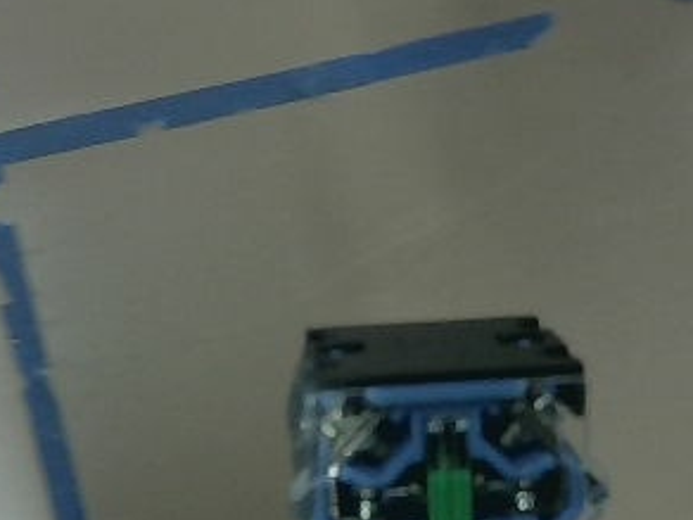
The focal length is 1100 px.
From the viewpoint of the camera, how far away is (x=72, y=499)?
349mm

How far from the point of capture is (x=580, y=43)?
1.201ft

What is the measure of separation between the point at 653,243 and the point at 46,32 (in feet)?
0.684

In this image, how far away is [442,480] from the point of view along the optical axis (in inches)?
4.79

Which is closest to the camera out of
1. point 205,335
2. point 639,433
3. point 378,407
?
point 378,407

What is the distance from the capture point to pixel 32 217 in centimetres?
34.3

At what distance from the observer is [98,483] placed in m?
0.350

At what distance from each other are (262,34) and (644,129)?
0.428 ft

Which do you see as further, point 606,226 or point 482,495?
point 606,226

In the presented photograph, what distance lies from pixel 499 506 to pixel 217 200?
239 mm

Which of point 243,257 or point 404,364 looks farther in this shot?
point 243,257

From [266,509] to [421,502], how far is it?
9.65 inches

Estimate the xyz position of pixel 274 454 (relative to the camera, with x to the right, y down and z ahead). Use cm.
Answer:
(-2.4, 6.4, 35.8)

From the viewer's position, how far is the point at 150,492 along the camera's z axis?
0.353m

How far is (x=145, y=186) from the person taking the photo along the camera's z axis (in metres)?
0.348

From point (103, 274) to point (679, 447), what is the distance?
20.5 centimetres

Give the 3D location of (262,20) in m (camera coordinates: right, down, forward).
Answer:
(-0.026, -0.075, 0.350)

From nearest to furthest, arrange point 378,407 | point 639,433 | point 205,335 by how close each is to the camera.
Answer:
point 378,407
point 205,335
point 639,433

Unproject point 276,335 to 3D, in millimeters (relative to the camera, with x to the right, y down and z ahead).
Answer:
(-23, 25, 356)

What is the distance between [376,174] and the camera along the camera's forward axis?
358mm

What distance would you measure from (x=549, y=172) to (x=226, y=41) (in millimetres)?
113

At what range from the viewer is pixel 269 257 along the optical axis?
0.355m
